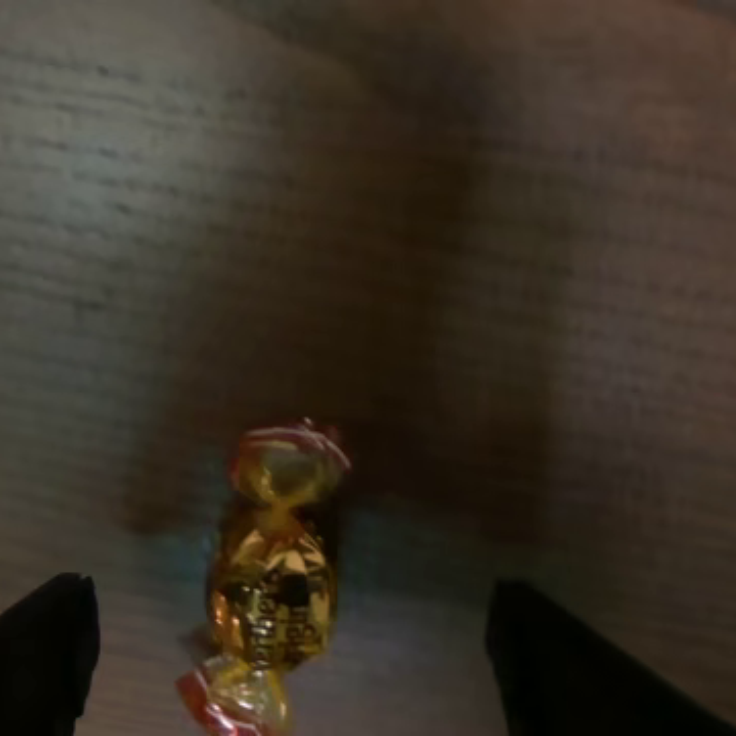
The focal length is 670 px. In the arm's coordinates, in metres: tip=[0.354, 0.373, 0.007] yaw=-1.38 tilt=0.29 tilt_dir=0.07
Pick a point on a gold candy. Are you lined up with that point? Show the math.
Gold candy: pixel (274, 583)
Where the gripper would land: (308, 573)
Error right in the picture ≈ -0.005 m
Error up in the picture ≈ 0.001 m
Picture right, in the arm's axes = (cos(yaw), sin(yaw)) = (cos(-1.38), sin(-1.38)) = (0.190, -0.982)
Picture up, in the arm's axes = (-sin(yaw), cos(yaw)) = (0.982, 0.190)
Move = error right × picture right + error up × picture up = -0.005 × (0.190, -0.982) + 0.001 × (0.982, 0.190) = (0.000, 0.005) m
New position = tip + move = (0.354, 0.373) + (0.000, 0.005) = (0.354, 0.378) m
Length of the move = √(0.000² + 0.005²) = 0.005 m
Lined up (within 0.02 m)? 0.005 < 0.02, so yes
